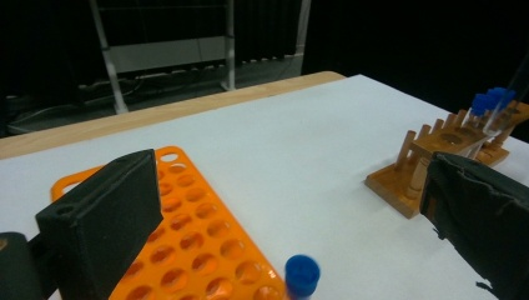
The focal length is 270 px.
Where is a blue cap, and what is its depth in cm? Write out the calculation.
Location: (302, 269)
Endpoints: (286, 276), (318, 276)
Size in the image = 318 - 286 = 32 px
Actual size ≈ 1.5 cm
Distance = focal length × actual size / size in the image = 270 × 1.5 / 32 = 12.7 cm
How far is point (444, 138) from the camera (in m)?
0.29
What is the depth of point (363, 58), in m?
1.28
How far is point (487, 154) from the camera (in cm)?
39.7
